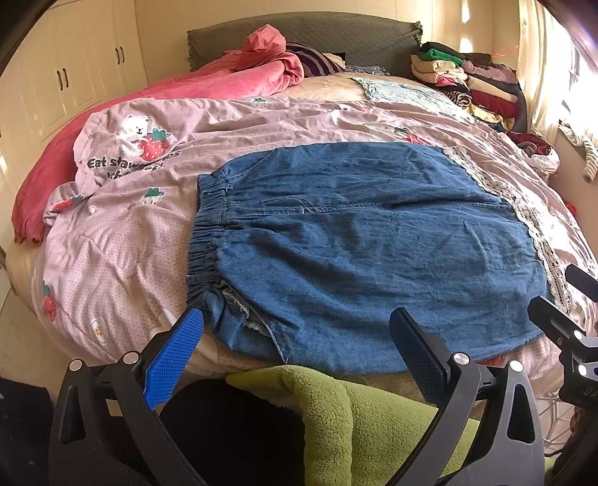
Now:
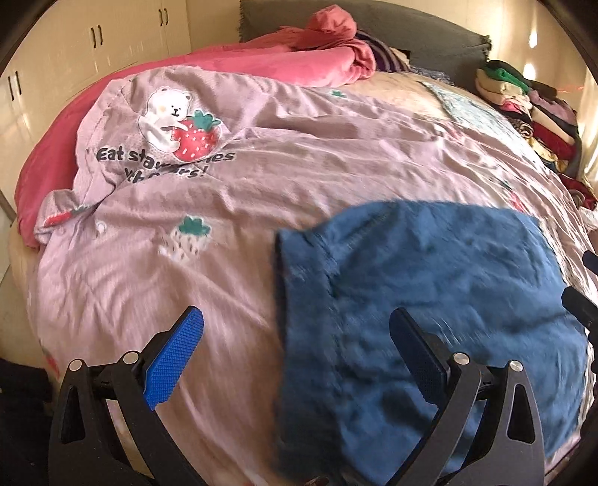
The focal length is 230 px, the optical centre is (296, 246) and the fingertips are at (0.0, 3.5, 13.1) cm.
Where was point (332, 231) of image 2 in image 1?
[228, 169]
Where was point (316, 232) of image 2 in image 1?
[219, 171]
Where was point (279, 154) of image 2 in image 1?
[208, 145]
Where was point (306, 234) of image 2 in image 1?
[213, 173]
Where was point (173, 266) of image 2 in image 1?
[140, 207]
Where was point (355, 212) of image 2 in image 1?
[245, 158]
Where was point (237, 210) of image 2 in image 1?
[180, 178]
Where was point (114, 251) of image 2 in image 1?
[103, 216]
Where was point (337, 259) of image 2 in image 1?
[231, 182]
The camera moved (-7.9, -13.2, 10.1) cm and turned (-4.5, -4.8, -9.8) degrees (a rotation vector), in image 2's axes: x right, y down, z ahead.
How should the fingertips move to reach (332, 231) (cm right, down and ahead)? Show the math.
In image 1: (228, 169)
Lens distortion: too large to triangulate
Depth by eye ~ 19.8 cm
Right of the camera = (x - centre x) * depth / focal length = (332 - 296) * 19.8 / 230 = 3.1 cm
Down from the camera = (y - centre y) * depth / focal length = (231 - 246) * 19.8 / 230 = -1.3 cm
From the fingertips = (right, down, depth) - fingertips = (3.1, -1.3, 19.8) - (0.0, 3.5, 13.1) = (3.1, -4.8, 6.7) cm
Between the fingers? no
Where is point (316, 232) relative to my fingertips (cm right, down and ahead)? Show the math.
In image 1: (219, 171)
Lens distortion: too large to triangulate
Depth by eye ~ 19.6 cm
Right of the camera = (x - centre x) * depth / focal length = (316 - 296) * 19.6 / 230 = 1.7 cm
Down from the camera = (y - centre y) * depth / focal length = (232 - 246) * 19.6 / 230 = -1.2 cm
From the fingertips = (right, down, depth) - fingertips = (1.7, -1.2, 19.6) - (0.0, 3.5, 13.1) = (1.7, -4.7, 6.5) cm
Between the fingers? no
